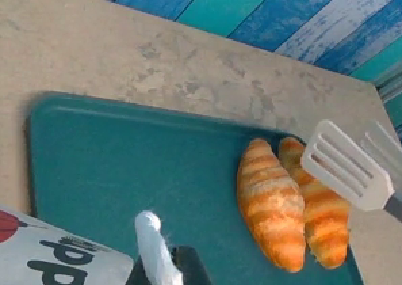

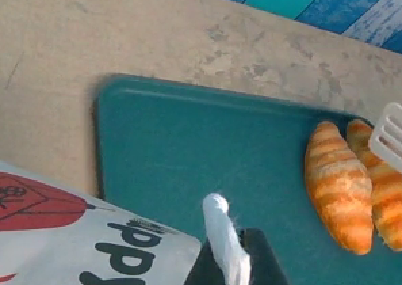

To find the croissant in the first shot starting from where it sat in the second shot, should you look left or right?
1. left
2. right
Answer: 1.
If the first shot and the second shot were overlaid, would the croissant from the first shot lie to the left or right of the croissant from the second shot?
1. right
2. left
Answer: 2.
